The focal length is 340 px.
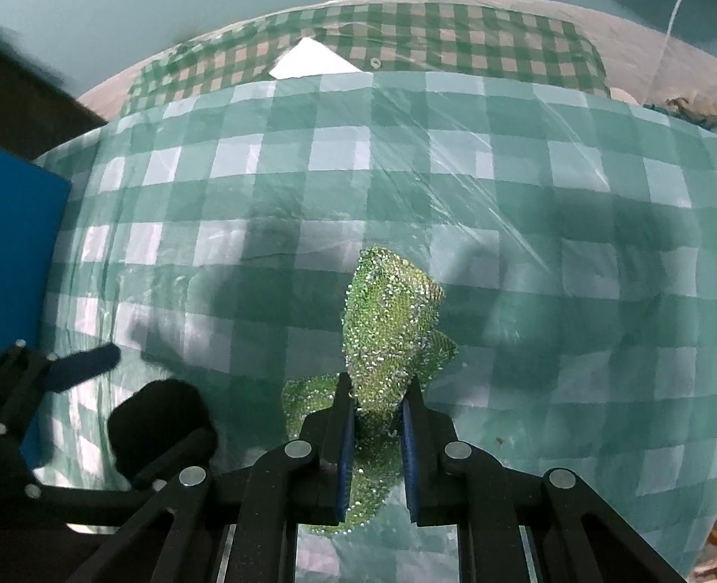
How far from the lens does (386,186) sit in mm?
177

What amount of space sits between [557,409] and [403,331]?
0.107 m

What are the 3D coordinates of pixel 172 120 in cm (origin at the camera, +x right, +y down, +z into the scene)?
(-14.9, -13.5, 21.9)

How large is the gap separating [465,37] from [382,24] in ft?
0.560

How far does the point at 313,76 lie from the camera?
197 mm

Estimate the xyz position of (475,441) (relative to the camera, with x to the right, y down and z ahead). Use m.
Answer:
(0.057, 0.074, 0.150)

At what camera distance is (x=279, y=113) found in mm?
198

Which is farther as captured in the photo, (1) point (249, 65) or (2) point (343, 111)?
(1) point (249, 65)

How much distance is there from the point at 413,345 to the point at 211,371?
0.442 ft

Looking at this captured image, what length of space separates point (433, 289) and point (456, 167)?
0.331 feet

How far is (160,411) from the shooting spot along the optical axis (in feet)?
0.490

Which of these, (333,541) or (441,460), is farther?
(333,541)

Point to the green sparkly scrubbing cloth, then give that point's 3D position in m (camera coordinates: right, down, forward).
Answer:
[386,333], at (0.008, 0.012, 0.099)

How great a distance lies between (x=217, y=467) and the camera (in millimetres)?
175

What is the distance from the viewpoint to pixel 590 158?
15.4 cm

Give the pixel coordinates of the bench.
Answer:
[587,228]

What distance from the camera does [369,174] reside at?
180mm

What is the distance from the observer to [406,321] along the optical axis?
9.8 centimetres

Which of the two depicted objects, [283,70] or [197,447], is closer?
[197,447]
